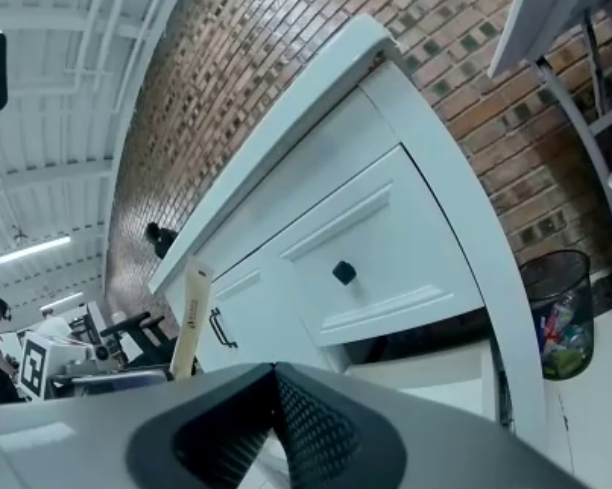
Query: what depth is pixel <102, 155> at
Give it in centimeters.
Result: Roughly 211.9 cm
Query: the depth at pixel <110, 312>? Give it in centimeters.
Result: Roughly 342.2 cm
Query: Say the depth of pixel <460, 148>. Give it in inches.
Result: Roughly 22.8 in
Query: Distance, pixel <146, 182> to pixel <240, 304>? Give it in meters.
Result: Roughly 1.841 m
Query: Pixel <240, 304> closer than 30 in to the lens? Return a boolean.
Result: True
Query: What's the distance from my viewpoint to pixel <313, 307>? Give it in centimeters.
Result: Roughly 39.2 cm
